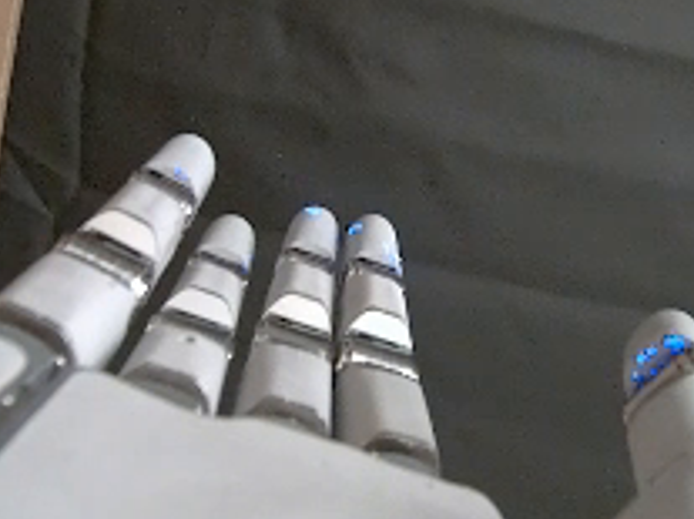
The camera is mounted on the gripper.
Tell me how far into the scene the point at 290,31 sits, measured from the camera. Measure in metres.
0.594 m
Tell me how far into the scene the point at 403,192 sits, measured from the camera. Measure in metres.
0.618 m
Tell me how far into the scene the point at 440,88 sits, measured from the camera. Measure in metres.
0.603 m
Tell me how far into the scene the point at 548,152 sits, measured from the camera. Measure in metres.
0.613 m
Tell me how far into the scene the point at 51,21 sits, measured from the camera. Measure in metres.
0.592 m
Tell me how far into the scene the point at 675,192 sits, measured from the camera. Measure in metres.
0.621 m
